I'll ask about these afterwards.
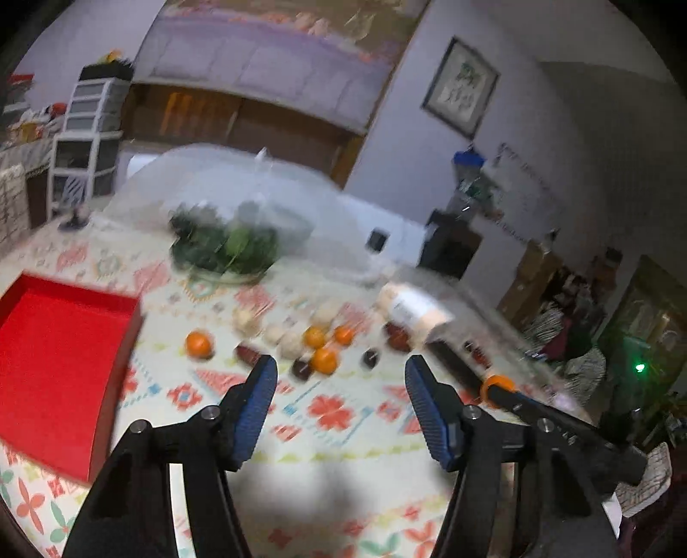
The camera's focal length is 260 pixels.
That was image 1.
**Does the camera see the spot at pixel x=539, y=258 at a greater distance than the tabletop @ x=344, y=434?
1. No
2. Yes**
2.

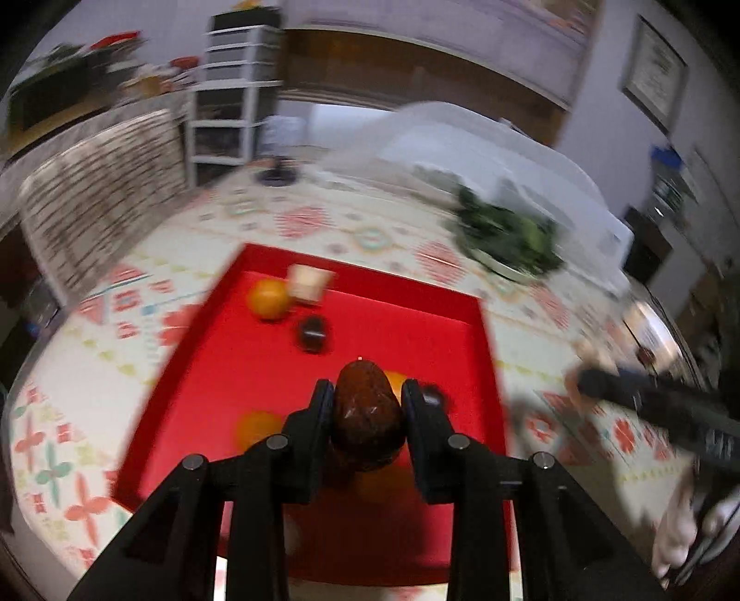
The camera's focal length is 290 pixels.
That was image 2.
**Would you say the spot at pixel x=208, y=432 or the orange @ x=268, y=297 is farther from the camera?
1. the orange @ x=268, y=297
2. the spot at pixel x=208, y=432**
1.

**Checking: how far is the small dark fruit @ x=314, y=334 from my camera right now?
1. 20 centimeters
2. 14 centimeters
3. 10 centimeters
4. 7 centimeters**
1.

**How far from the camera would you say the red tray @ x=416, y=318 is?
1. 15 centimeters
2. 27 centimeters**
2.

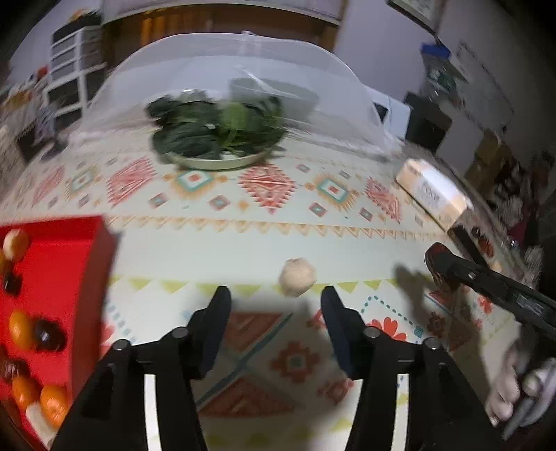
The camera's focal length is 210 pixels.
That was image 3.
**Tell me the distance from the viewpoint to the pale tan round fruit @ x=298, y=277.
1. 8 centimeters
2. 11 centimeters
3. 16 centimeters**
3.

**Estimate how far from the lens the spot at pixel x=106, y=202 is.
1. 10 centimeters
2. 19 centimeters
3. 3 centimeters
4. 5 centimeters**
2.

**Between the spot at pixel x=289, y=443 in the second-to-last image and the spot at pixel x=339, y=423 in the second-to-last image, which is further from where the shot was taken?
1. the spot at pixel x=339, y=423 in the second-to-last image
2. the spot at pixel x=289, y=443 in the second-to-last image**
1.

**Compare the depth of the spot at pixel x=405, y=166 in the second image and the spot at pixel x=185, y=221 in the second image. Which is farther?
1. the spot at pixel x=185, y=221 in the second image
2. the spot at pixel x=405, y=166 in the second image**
2.

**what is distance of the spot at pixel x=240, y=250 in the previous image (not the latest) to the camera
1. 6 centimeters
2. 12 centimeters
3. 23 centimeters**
3.

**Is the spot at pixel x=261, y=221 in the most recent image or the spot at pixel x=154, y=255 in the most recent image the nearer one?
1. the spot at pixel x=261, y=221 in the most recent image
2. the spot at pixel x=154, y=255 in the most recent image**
2.

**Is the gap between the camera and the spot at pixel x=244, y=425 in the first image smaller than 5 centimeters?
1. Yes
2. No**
2.

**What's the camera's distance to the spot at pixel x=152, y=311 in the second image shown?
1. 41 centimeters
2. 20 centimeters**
2.

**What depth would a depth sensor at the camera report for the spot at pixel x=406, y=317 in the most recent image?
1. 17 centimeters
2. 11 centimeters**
1.

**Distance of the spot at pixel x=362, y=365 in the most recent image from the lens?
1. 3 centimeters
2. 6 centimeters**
2.

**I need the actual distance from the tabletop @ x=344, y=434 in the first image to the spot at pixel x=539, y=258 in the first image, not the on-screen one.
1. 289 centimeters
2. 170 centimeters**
1.

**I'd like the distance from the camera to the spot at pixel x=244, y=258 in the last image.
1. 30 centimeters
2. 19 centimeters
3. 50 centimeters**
2.

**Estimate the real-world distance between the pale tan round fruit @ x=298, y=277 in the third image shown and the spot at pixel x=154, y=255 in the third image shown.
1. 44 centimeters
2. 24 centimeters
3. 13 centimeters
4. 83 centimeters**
3.

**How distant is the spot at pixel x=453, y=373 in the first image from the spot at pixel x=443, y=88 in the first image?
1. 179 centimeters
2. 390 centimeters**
1.

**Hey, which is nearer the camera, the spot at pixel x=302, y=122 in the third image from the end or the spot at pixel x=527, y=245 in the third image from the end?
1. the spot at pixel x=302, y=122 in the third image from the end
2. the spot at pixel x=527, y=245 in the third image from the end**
1.

